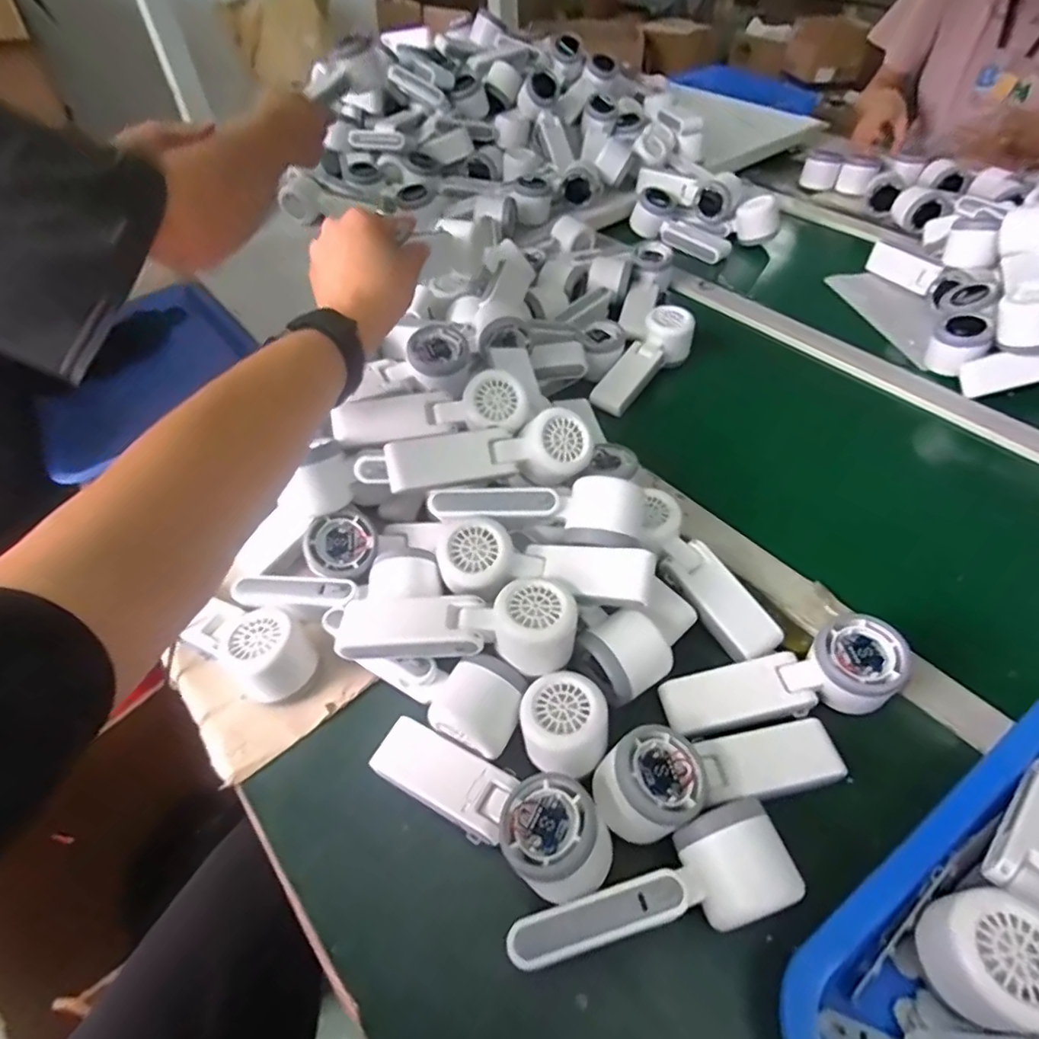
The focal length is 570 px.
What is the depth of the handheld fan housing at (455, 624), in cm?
40.6
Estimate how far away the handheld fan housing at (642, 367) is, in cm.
67.2
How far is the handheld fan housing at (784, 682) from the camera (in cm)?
41.7
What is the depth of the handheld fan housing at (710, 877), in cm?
32.6
